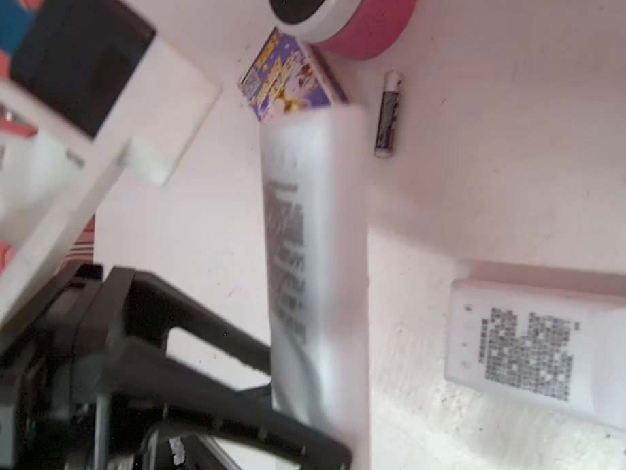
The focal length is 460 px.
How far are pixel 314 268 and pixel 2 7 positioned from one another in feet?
0.331

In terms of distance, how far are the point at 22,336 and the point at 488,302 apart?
0.189 metres

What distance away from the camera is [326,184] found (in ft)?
0.424

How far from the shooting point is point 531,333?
0.673 feet

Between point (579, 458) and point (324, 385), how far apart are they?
5.73 inches

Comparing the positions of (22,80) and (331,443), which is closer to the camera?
(22,80)

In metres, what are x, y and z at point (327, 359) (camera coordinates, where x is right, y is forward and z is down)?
(0.004, 0.133, 0.035)

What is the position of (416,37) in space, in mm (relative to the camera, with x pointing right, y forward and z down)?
(53, 266, -97)

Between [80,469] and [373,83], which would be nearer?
[80,469]

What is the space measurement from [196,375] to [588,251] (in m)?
0.177

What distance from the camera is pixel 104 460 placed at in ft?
0.320

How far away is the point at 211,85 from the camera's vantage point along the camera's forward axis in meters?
0.119

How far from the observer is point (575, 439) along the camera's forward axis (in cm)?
20.9

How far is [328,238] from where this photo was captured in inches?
5.12

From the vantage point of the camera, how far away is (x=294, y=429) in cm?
12.6

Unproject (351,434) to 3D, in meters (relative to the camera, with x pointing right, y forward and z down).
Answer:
(0.011, 0.138, 0.058)

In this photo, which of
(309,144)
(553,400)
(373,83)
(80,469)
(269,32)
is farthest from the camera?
(269,32)

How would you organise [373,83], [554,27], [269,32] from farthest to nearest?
[269,32], [373,83], [554,27]

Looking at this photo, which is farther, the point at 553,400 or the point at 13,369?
the point at 553,400

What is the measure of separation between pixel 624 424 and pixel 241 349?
0.490ft

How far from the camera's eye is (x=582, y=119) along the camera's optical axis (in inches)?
8.40

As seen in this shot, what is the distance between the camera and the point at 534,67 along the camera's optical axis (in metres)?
0.227

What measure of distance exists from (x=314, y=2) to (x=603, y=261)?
17.1cm
